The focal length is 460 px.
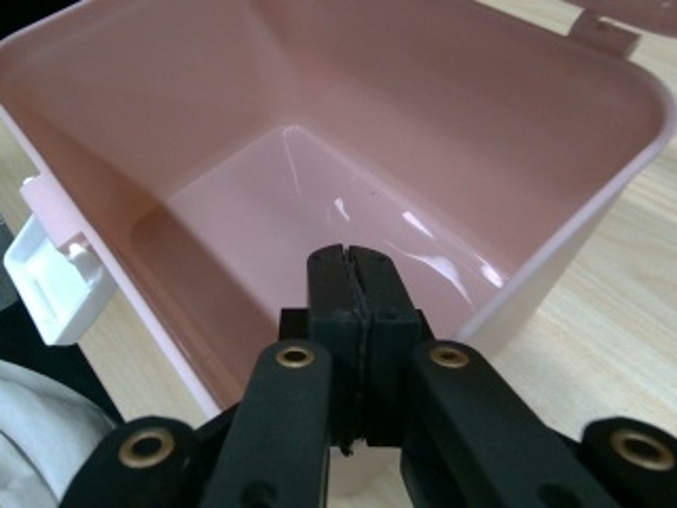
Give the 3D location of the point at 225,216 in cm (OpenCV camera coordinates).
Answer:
(-7.1, -2.3, 28.4)

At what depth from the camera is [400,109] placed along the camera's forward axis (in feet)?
0.792

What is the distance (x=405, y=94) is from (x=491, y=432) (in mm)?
202

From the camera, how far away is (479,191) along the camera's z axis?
0.235 m

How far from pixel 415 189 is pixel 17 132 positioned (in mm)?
200

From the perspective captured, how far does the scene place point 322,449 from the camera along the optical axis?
0.054 meters

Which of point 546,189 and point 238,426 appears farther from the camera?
point 546,189

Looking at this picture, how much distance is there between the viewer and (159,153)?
0.880 feet

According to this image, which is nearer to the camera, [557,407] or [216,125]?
[557,407]

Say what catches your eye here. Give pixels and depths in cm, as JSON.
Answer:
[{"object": "pink box", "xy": [364, 200], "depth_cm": 28.6}]

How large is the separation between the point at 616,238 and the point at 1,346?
0.405 meters

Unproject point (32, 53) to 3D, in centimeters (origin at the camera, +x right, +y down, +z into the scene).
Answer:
(-13.4, -8.8, 19.1)

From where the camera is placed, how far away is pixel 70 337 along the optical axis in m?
0.138

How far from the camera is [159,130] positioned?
0.258 meters

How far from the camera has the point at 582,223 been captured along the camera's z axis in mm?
97

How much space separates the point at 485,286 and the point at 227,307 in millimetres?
140

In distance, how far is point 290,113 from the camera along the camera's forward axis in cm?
31.4

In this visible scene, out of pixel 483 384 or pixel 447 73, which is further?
pixel 447 73
